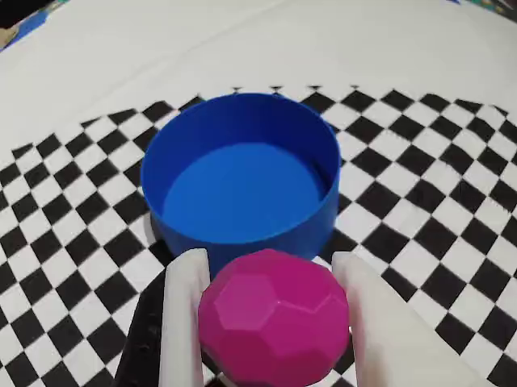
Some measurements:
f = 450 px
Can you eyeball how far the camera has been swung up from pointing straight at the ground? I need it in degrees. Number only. 38
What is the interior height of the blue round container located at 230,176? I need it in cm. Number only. 4.0
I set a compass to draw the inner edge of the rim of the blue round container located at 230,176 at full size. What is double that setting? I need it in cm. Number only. 9.8
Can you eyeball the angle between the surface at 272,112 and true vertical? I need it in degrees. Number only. 2
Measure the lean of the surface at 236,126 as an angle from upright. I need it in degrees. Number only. 1
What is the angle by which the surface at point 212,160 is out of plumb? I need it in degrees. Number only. 88
